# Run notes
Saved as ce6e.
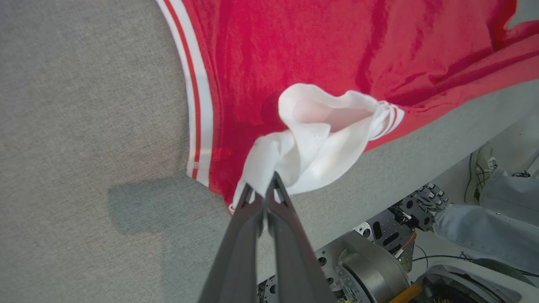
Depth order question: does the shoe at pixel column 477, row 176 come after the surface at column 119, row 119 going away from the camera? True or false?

true

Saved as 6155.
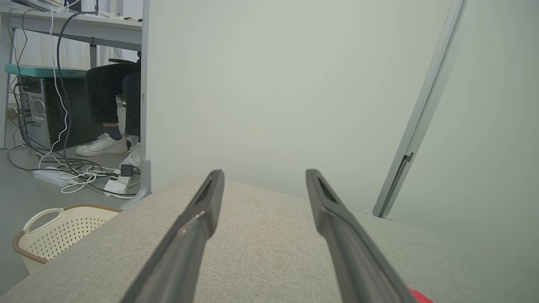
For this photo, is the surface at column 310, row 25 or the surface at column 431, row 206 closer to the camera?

surface at column 310, row 25

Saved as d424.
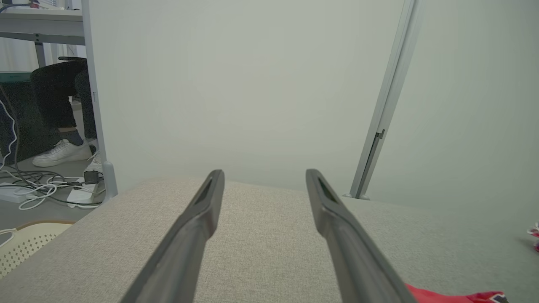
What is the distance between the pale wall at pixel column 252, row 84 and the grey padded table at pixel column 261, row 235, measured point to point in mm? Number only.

464

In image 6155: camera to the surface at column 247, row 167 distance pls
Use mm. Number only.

792

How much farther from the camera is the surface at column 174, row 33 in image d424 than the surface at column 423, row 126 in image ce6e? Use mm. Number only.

350

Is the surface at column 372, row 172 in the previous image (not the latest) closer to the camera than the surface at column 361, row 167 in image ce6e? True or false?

false

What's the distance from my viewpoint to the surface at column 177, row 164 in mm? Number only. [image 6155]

839

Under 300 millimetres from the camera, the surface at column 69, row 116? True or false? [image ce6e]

true

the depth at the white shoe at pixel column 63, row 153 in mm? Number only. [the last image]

1370

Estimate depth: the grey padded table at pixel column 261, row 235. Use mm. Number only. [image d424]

325

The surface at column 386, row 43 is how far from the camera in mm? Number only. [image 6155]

593

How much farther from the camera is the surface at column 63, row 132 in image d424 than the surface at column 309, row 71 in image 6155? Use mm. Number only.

657

